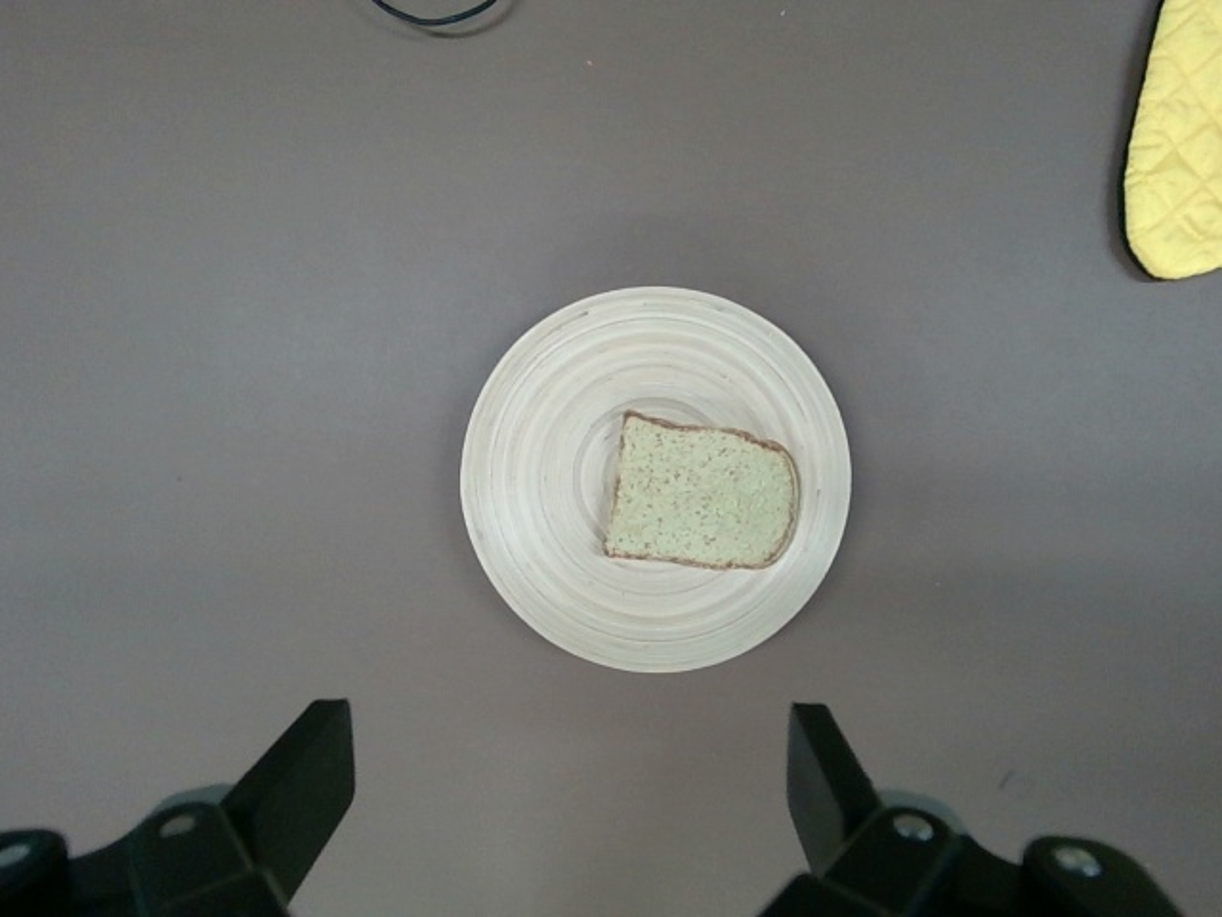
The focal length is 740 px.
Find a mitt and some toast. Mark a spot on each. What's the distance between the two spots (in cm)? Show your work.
Mitt: pixel (1175, 144), depth ≈ 55.9 cm
Toast: pixel (701, 493), depth ≈ 58.1 cm
Offset in the image plane ≈ 44.7 cm
Depth offset = 58.1 - 55.9 = 2.2 cm
Total distance = sqrt(offset in the image plane^2 + depth offset^2) = sqrt(44.7^2 + 2.2^2) = 44.8 cm
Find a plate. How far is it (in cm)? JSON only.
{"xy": [554, 497], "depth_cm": 60.5}
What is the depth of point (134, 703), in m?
0.659
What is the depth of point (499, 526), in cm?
59.8
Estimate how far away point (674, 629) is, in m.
0.600
